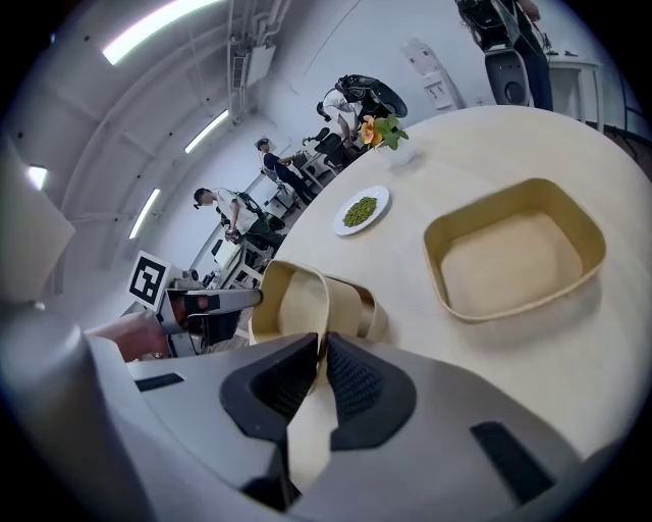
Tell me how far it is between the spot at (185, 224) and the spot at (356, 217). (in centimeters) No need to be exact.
Looks like 520 centimeters.

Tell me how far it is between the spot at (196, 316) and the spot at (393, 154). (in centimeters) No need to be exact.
Looks like 50 centimeters.

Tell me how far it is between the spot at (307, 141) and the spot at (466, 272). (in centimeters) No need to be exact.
Looks like 375 centimeters.

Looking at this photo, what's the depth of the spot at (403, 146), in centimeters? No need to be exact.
Roughly 29 centimeters.

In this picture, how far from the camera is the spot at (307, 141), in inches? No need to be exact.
Roughly 113 inches.

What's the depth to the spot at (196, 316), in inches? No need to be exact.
6 inches.

